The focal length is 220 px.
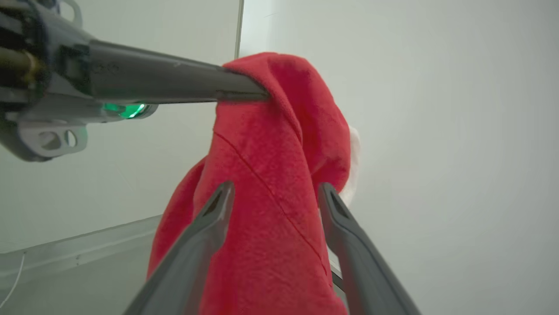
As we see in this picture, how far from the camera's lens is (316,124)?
0.121 metres

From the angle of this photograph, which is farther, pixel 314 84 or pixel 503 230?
pixel 503 230

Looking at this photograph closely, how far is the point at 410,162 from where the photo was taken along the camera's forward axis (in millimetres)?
516

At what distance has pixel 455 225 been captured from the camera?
46.1 centimetres

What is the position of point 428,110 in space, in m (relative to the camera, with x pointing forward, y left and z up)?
(0.471, -0.343, 0.145)

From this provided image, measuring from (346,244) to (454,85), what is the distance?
53.8cm

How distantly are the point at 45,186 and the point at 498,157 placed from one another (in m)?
1.027

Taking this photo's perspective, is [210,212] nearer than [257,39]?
Yes

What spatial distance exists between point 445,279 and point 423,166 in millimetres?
278

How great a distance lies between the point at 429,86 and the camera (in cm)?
46.3

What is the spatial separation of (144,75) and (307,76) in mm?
78

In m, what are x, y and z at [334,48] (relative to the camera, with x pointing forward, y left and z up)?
(0.626, -0.169, 0.379)

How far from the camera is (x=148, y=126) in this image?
2.020 feet

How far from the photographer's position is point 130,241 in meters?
0.717

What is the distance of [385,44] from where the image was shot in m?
0.518

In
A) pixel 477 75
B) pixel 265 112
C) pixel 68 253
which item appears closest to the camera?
pixel 265 112

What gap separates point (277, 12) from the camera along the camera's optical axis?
0.770m

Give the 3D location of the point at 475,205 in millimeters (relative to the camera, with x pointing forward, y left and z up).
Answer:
(428, -417, -65)

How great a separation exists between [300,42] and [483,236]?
29.17 inches

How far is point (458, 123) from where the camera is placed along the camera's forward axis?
1.417ft

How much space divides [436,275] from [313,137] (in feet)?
1.953

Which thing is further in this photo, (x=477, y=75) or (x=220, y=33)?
(x=220, y=33)

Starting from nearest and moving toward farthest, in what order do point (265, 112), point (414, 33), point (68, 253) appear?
point (265, 112), point (414, 33), point (68, 253)
